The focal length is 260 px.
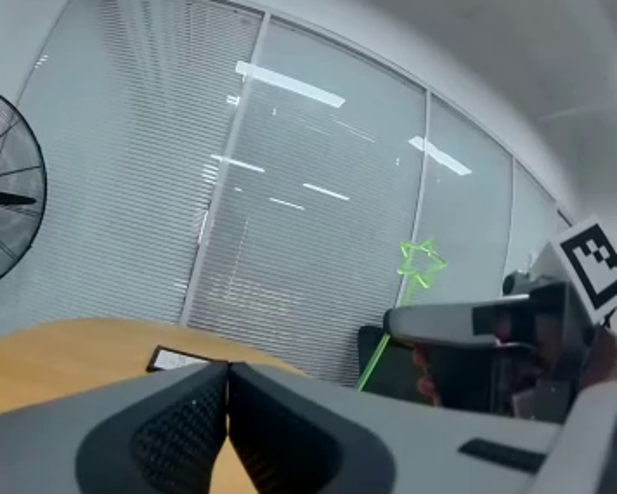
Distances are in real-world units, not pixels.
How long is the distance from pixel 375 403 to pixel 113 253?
3.791 ft

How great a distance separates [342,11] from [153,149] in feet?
4.740

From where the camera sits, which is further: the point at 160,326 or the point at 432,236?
the point at 432,236

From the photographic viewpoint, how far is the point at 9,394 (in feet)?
0.755

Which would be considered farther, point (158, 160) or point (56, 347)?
point (158, 160)

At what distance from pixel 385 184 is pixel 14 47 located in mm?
2076

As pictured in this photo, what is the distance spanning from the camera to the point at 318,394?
8.4 centimetres

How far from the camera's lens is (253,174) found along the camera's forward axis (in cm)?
113.7

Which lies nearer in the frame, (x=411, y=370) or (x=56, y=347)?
(x=56, y=347)

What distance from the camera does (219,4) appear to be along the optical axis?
3.376 feet

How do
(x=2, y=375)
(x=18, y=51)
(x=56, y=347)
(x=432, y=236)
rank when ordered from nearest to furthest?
(x=2, y=375) → (x=56, y=347) → (x=18, y=51) → (x=432, y=236)

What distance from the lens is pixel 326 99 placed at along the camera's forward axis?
1.290 m

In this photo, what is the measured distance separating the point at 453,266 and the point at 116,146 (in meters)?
2.000

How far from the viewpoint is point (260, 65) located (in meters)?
1.136

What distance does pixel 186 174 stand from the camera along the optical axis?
1.009 metres

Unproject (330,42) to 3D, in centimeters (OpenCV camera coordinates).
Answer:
(19.3, -115.3, 130.5)

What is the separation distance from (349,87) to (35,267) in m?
1.823

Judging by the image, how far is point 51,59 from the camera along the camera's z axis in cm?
67.5

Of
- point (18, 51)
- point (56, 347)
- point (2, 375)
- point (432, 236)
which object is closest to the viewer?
point (2, 375)

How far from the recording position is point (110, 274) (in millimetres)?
882

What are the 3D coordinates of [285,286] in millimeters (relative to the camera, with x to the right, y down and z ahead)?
(-104, 186, 1219)

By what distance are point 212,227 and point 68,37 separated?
1.263m

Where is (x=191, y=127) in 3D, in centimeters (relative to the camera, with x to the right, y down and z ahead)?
(-49.3, -54.0, 100.8)
